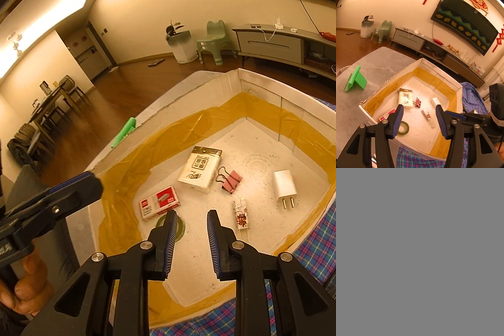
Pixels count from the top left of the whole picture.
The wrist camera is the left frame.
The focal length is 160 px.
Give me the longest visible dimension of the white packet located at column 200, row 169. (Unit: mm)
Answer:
78 millimeters
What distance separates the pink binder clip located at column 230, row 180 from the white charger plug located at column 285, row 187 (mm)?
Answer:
86 millimeters
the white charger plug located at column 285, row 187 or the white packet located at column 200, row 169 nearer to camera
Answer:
the white charger plug
